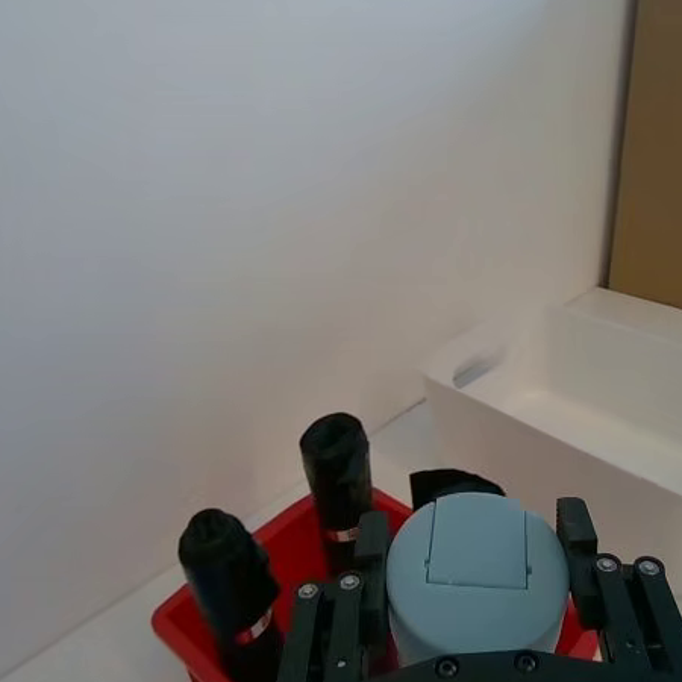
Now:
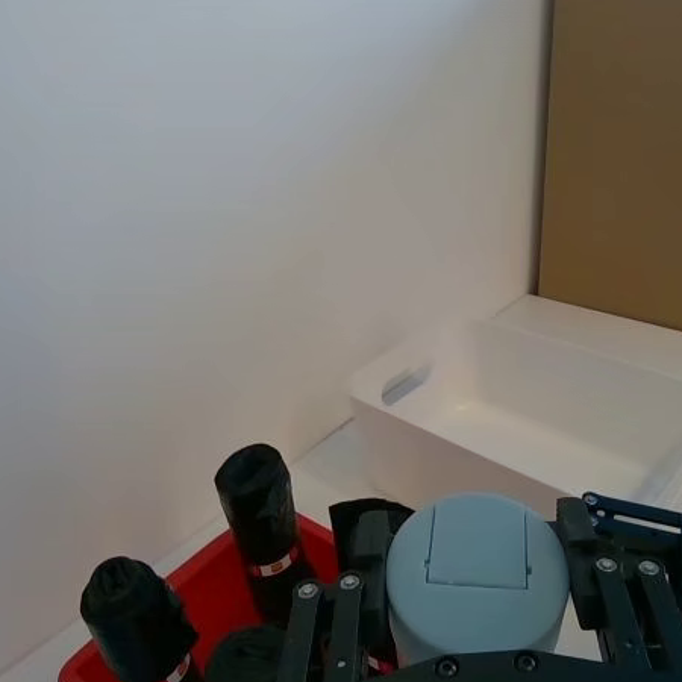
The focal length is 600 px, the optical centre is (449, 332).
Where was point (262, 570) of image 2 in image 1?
[339, 535]
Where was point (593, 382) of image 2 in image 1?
[668, 373]
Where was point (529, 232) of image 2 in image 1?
[602, 224]
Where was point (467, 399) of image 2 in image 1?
[536, 386]
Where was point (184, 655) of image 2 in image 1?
[267, 607]
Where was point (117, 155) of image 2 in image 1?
[217, 132]
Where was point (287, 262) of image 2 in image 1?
[367, 243]
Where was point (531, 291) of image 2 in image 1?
[601, 284]
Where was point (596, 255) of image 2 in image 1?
[671, 248]
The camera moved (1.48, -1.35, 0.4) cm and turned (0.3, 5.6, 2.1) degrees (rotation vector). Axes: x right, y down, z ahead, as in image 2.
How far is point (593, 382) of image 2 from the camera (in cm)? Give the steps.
Match in image 1: (668, 373)
Lens distortion: small
Without the rotation = (668, 373) rotated by (-0.3, -5.6, -2.1) degrees = (605, 368)
Disparity in y = 368 − 382 = -14 px
Pixels from centre = 368 − 332 = 36 px
Depth = (focal length × move down − pixels from centre × move ahead) / disparity = (600 × (-1.35) − 36 × 0.4) / (-14) = (-810 − 14.4) / (-14) = -824.4 / (-14) = 58.9 cm
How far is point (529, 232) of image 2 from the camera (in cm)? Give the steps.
Match in image 1: (602, 224)
Lens distortion: small
Without the rotation = (602, 224) rotated by (-0.3, -5.6, -2.1) degrees = (537, 225)
Disparity in x = 537 − 529 = 8 px, too small to triangulate
Depth ≈ 96.8 cm
